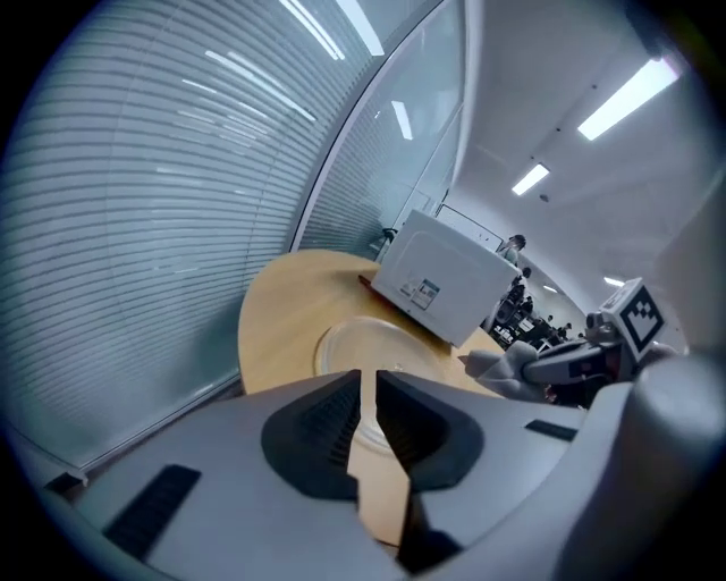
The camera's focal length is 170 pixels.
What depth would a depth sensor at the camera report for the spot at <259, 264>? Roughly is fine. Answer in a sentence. The spot at <259, 264> is at a depth of 21 inches.
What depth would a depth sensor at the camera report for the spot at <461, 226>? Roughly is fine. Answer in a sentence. The spot at <461, 226> is at a depth of 99 inches.
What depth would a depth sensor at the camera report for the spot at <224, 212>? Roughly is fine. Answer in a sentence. The spot at <224, 212> is at a depth of 13 inches.
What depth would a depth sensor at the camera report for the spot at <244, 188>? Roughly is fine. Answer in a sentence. The spot at <244, 188> is at a depth of 13 inches.
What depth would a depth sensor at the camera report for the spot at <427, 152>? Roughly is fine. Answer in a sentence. The spot at <427, 152> is at a depth of 44 inches.
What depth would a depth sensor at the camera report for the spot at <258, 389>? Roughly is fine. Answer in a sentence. The spot at <258, 389> is at a depth of 6 inches.
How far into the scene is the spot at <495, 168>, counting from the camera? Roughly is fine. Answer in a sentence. The estimated depth of the spot at <495, 168> from the camera is 102 inches.
